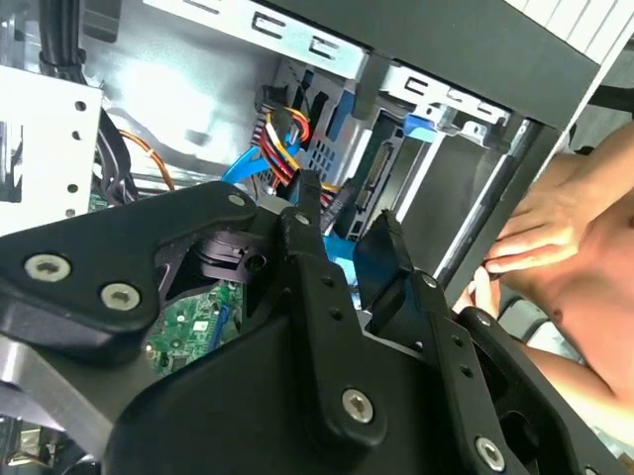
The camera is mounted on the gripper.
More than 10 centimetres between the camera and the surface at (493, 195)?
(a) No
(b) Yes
(b) Yes
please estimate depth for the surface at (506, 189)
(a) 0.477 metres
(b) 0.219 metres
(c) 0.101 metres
(b) 0.219 metres
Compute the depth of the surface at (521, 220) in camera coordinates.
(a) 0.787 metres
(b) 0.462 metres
(b) 0.462 metres
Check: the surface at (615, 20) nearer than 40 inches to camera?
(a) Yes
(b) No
(a) Yes
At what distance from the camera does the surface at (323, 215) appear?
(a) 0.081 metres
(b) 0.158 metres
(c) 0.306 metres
(b) 0.158 metres
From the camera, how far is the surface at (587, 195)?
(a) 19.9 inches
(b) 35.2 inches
(a) 19.9 inches
